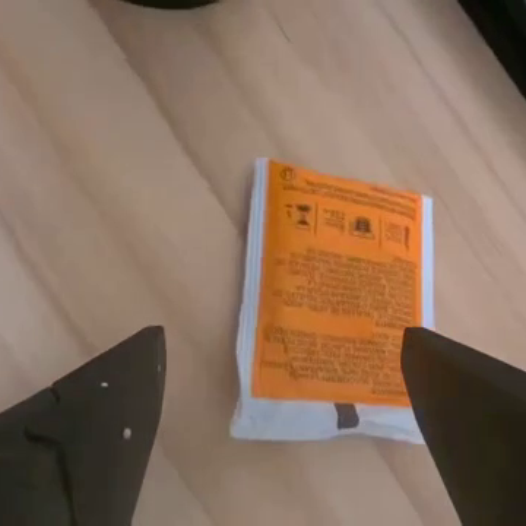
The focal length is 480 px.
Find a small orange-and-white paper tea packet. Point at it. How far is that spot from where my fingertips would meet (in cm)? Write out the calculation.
Where the fingertips would meet: at (290, 346), depth ≈ 10.9 cm
Small orange-and-white paper tea packet: at (338, 291), depth ≈ 14.2 cm
Forward = object depth − fingertip depth = 14.2 − 10.9 = 3.3 cm
Right of the fingertips ≈ 1.8 cm
Down from the fingertips ≈ -1.1 cm
Straight-line distance = √(forward² + right² + down²) = √(3.3² + 1.8² + (-1.1)²) = 3.9 cm
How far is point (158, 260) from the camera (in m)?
0.135
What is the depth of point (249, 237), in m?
0.142
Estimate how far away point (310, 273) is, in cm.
14.1
